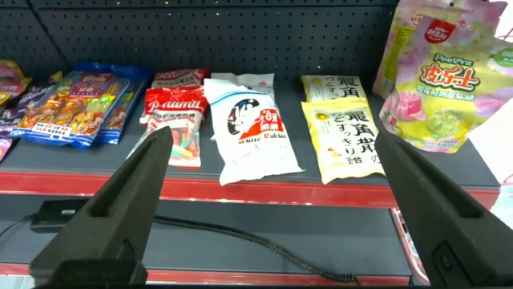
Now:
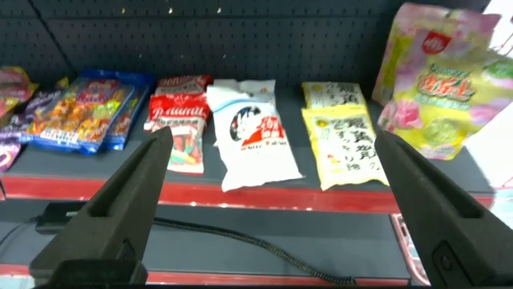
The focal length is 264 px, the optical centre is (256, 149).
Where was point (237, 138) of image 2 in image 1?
[235, 131]
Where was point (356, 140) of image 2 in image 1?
[357, 133]
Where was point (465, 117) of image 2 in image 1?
[470, 108]
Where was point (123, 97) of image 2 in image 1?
[118, 91]
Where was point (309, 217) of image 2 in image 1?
[309, 212]
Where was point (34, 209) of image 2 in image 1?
[28, 207]
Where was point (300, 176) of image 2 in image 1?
[300, 169]
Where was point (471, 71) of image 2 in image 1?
[476, 60]
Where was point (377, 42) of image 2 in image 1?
[379, 34]
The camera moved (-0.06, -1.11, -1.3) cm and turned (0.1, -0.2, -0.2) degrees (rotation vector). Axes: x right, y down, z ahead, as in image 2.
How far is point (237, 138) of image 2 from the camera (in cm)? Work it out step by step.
Same point in image 1: (235, 131)
Lens distortion: small
With the camera's turn undone = (235, 131) rotated by (-0.1, 0.2, 0.2) degrees = (236, 131)
Disparity in y = 131 - 138 = -7 px, too small to triangulate
Depth by eye: about 46.6 cm
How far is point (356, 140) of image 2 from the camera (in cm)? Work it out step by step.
Same point in image 1: (357, 133)
Lens distortion: small
With the camera's turn undone = (357, 133) rotated by (-0.1, 0.2, 0.2) degrees = (358, 134)
Disparity in y = 134 - 140 = -6 px, too small to triangulate
Depth by eye: about 47.4 cm
